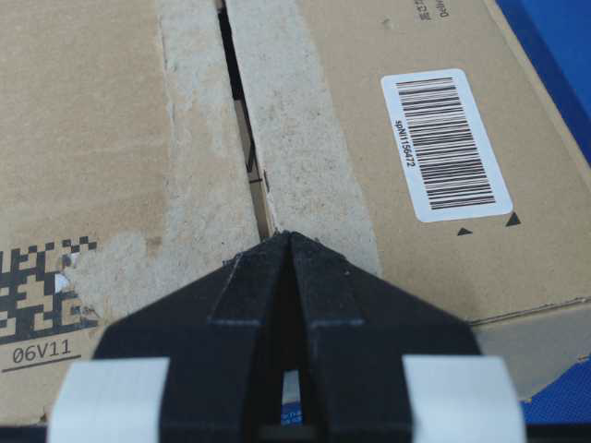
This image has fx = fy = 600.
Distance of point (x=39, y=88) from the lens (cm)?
20.7 centimetres
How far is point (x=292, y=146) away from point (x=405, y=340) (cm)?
10.6 centimetres
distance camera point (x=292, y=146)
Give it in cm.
18.5 centimetres
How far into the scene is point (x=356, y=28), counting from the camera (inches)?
8.3 inches
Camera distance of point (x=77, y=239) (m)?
0.176 metres
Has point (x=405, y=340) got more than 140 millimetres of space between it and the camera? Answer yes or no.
no
